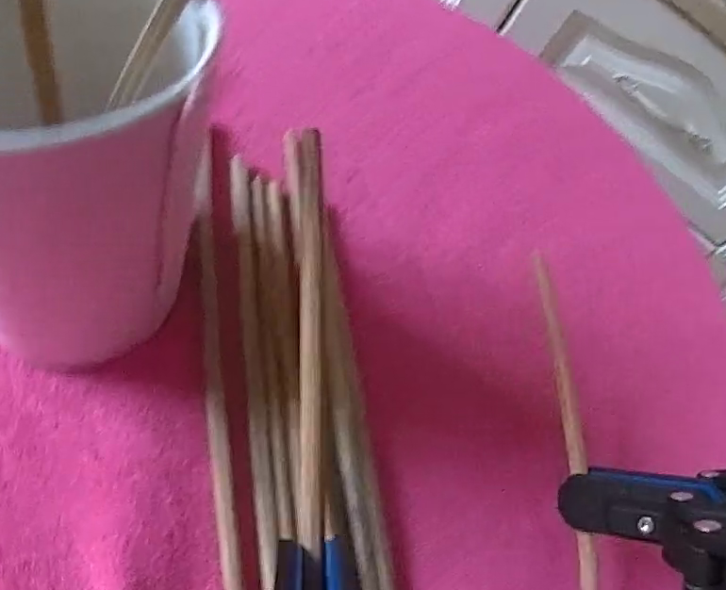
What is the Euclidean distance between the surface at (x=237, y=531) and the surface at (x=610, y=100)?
approx. 59.6 cm
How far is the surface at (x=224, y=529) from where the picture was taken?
approx. 16.0 cm
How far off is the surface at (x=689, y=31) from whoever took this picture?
approx. 47.1 cm
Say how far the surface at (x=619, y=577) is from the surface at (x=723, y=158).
approx. 56.3 cm
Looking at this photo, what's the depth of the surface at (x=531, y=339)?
approx. 24.2 cm
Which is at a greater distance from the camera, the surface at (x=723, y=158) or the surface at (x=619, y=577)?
the surface at (x=723, y=158)
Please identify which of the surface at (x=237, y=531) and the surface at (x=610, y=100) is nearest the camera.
the surface at (x=237, y=531)
